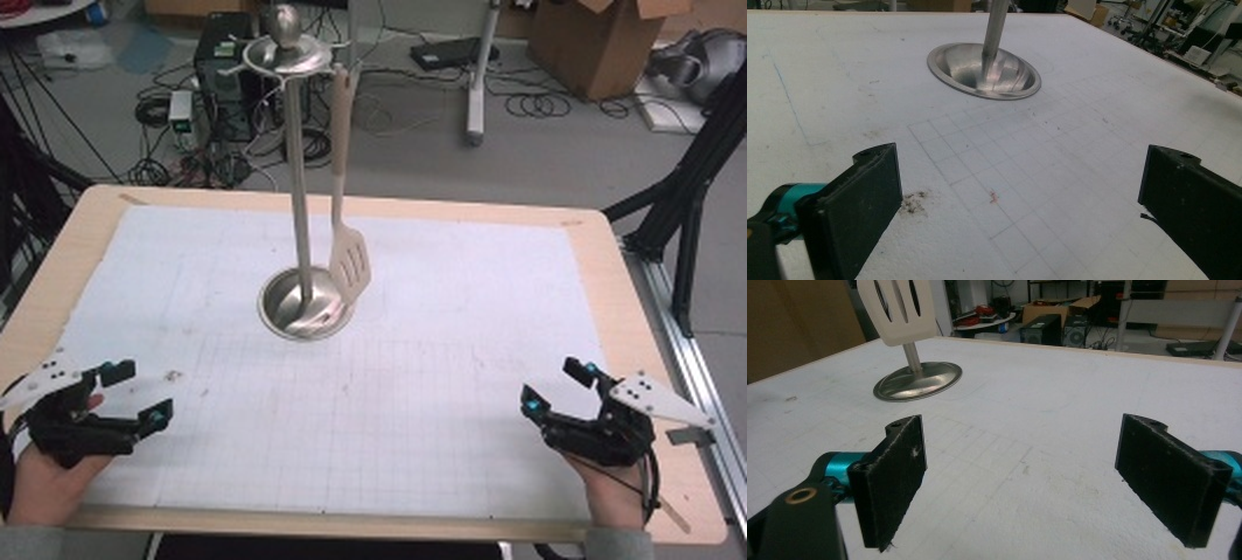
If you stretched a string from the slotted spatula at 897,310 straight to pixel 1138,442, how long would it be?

36.0 centimetres.

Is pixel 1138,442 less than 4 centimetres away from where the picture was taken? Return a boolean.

False

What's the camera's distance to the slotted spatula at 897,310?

35.1 centimetres.

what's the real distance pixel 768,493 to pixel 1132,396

40.1 centimetres.

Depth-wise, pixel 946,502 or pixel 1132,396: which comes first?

Pixel 946,502.

